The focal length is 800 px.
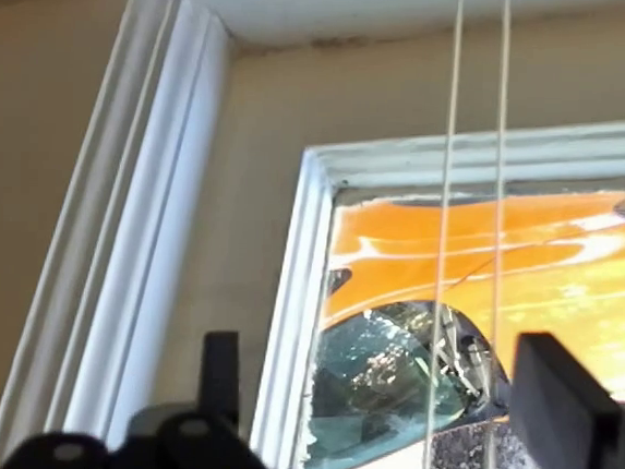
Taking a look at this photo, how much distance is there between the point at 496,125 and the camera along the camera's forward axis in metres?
0.290

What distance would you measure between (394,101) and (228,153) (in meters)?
0.067

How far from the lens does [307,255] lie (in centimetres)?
30.2

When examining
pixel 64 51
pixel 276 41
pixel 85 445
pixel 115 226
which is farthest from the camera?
pixel 276 41

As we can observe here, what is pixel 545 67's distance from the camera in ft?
0.968

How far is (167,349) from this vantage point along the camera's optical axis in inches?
11.22

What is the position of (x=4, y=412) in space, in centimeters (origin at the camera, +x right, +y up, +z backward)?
(-9.5, -5.5, -23.8)

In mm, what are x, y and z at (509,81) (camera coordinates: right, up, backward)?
(70, 54, -297)

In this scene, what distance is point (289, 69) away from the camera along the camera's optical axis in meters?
0.330

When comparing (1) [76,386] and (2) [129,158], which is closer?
(1) [76,386]

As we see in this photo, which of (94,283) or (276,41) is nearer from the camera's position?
(94,283)

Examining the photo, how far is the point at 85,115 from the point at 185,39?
0.053m

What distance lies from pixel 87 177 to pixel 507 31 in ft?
0.526

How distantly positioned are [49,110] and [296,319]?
0.392 feet

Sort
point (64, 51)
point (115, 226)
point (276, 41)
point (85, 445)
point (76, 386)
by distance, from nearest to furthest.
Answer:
point (85, 445) → point (76, 386) → point (115, 226) → point (64, 51) → point (276, 41)

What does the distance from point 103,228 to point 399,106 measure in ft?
0.392

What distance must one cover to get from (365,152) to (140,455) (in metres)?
0.201

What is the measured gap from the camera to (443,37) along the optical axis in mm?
313

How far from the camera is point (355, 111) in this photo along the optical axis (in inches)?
12.27

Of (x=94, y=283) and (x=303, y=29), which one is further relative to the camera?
(x=303, y=29)

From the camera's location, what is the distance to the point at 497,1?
11.70 inches

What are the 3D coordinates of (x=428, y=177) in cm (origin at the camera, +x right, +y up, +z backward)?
(4.3, 2.1, -30.7)

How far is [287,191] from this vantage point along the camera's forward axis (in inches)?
12.06
